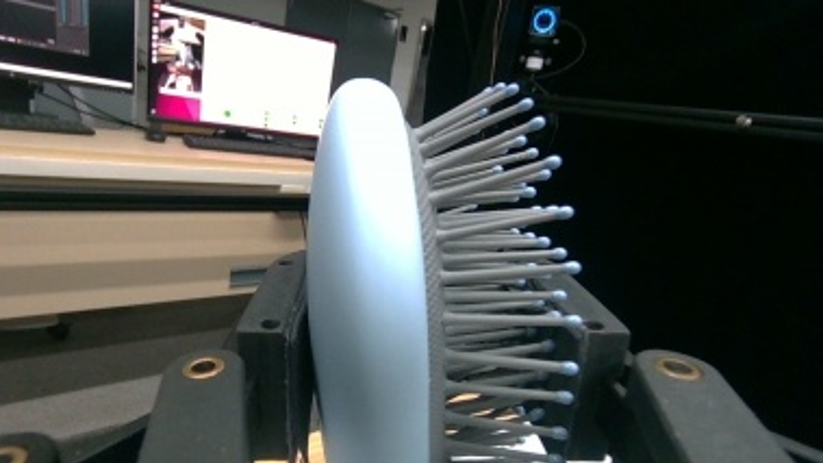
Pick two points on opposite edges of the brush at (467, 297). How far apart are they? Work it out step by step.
Real size ≈ 4.6 cm
Opposite edges: (309, 301), (566, 296)
Apparent size = √((566 − 309)² + (301 − 296)²) = 257 px
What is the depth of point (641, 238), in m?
1.12
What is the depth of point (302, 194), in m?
1.11
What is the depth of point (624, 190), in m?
1.15
